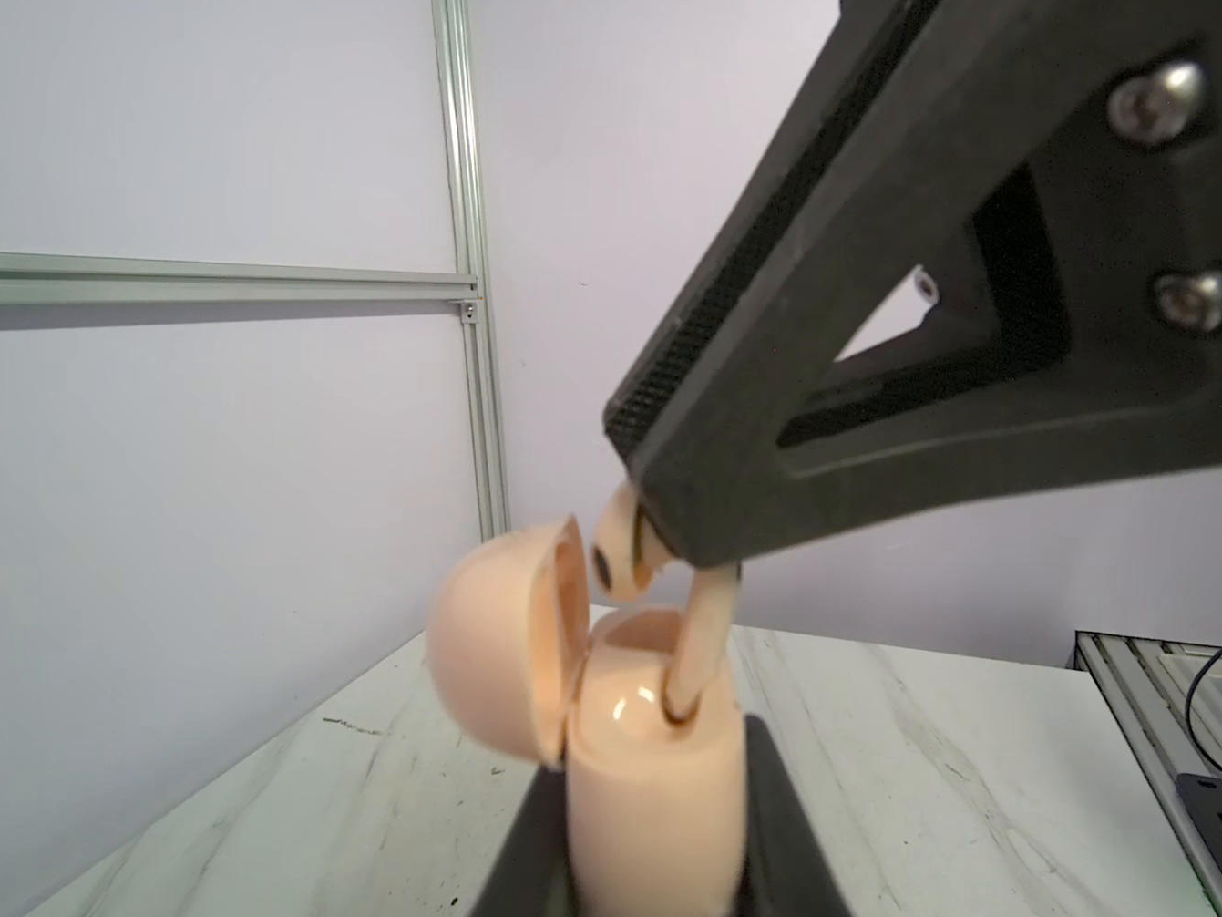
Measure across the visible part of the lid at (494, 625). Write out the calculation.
Actual size ≈ 2.0 cm
Opposite edges: (431, 611), (586, 646)
Apparent size = √((586 - 431)² + (646 - 611)²) = 159 px
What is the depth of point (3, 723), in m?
0.407
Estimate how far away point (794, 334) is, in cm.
6.6
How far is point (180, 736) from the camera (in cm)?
51.2
